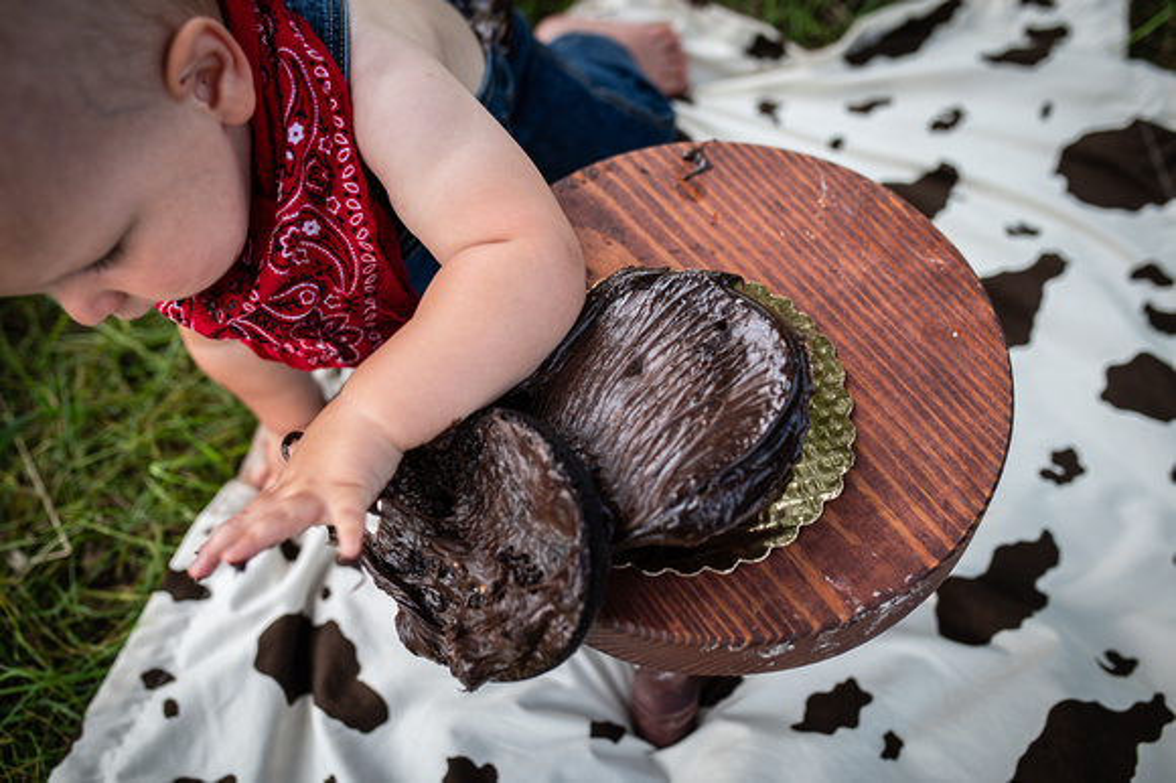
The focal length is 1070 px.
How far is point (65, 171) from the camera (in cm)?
45.5
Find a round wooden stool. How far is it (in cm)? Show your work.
Pixel: (889, 382)
Opposite edges: (803, 155), (812, 662)
Span in the image = √((812 - 803)² + (662 - 155)²) = 507 px
Physical span ≈ 29.0 cm
Distance from the camera = focal length × physical span / span in the image = 1070 × 29.0 / 507 = 61.2 cm
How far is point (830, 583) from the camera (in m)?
0.56
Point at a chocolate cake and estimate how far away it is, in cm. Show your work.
Pixel: (589, 469)
Opposite edges: (398, 627), (779, 319)
Span in the image = √((779 - 398)² + (627 - 319)²) = 490 px
Physical span ≈ 25.1 cm
Distance from the camera = focal length × physical span / span in the image = 1070 × 25.1 / 490 = 54.8 cm
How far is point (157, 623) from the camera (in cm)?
84.9
